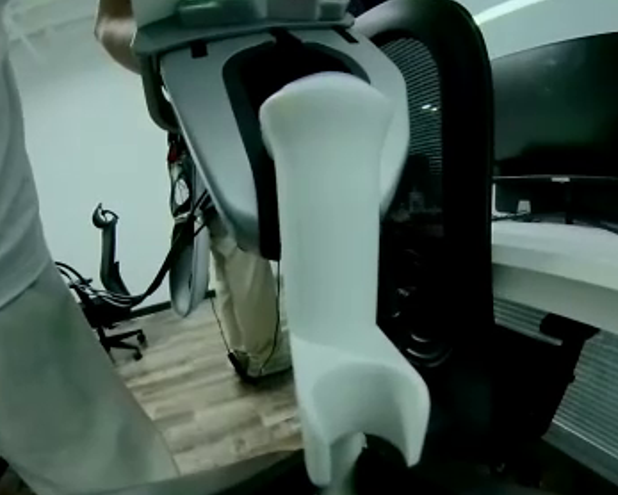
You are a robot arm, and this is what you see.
Determine whether point (x=235, y=84) is positioned farther from the camera than point (x=289, y=271). (Y/N)
Y
Please identify which of the long pale grey plastic handle seen at (x=332, y=307) and point (x=218, y=332) is nearest the camera.
the long pale grey plastic handle seen at (x=332, y=307)
Which is the far one, point (x=406, y=340) or point (x=104, y=241)?
point (x=104, y=241)
How far does point (x=139, y=381) lie from the point of view of this shot? A rough figure will do. Spell it out.
one thousand three hundred ninety-two millimetres
What's the distance between the long pale grey plastic handle seen at (x=332, y=307) and point (x=305, y=308)? A rough figure will do. Spell it out.
six millimetres
